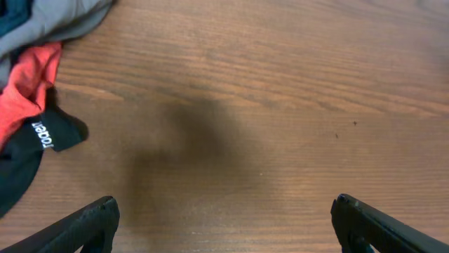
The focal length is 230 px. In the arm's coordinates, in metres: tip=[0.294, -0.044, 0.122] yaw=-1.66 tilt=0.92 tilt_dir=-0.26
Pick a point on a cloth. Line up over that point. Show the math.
Cloth: pixel (33, 73)
Spot straight below the gripper: (192, 222)
Gap right in the picture ≈ -0.156 m
Gap up in the picture ≈ 0.119 m
Picture right, in the arm's axes = (cos(yaw), sin(yaw)) = (cos(-1.66), sin(-1.66)) = (-0.089, -0.996)
Picture up, in the arm's axes = (-sin(yaw), cos(yaw)) = (0.996, -0.089)
Move = gap right × picture right + gap up × picture up = -0.156 × (-0.089, -0.996) + 0.119 × (0.996, -0.089) = (0.132, 0.145) m
Goal = tip + move = (0.294, -0.044) + (0.132, 0.145) = (0.426, 0.101) m
Distance to move = √(0.132² + 0.145²) = 0.196 m
Lined up before moving (within 0.02 m)? 0.196 ≥ 0.02, so no
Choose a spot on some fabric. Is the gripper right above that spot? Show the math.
Fabric: pixel (11, 20)
Spot straight below the gripper: (192, 222)
Gap right in the picture ≈ -0.181 m
Gap up in the picture ≈ 0.163 m
Picture right, in the arm's axes = (cos(yaw), sin(yaw)) = (cos(-1.66), sin(-1.66)) = (-0.089, -0.996)
Picture up, in the arm's axes = (-sin(yaw), cos(yaw)) = (0.996, -0.089)
Move = gap right × picture right + gap up × picture up = -0.181 × (-0.089, -0.996) + 0.163 × (0.996, -0.089) = (0.178, 0.166) m
Goal = tip + move = (0.294, -0.044) + (0.178, 0.166) = (0.472, 0.122) m
Distance to move = √(0.178² + 0.166²) = 0.243 m
Lined up (within 0.02 m)? 0.243 ≥ 0.02, so no
